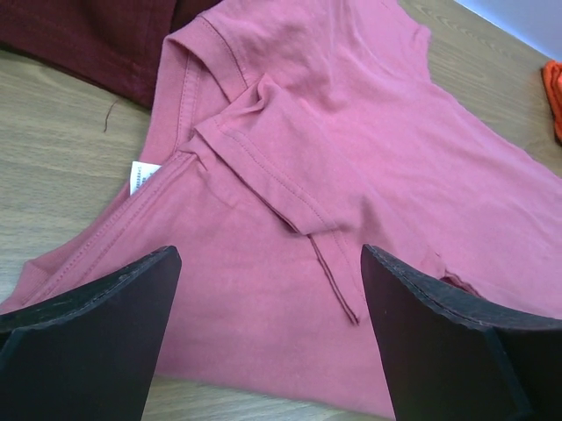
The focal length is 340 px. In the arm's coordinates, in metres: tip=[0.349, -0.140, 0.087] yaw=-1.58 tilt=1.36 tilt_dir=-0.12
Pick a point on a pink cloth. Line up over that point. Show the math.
Pink cloth: at (305, 136)
Where the gripper would land: (222, 286)
Error right in the picture ≈ 0.038 m
Error up in the picture ≈ 0.096 m
Picture right, in the arm's axes = (cos(yaw), sin(yaw)) = (cos(-1.58), sin(-1.58)) = (-0.009, -1.000)
Picture up, in the arm's axes = (-sin(yaw), cos(yaw)) = (1.000, -0.009)
Move = error right × picture right + error up × picture up = 0.038 × (-0.009, -1.000) + 0.096 × (1.000, -0.009) = (0.096, -0.039) m
Goal = tip + move = (0.349, -0.140) + (0.096, -0.039) = (0.445, -0.179) m
Length of the move = √(0.096² + (-0.039)²) = 0.104 m
Lined up to begin with (within 0.02 m)? 0.104 ≥ 0.02, so no
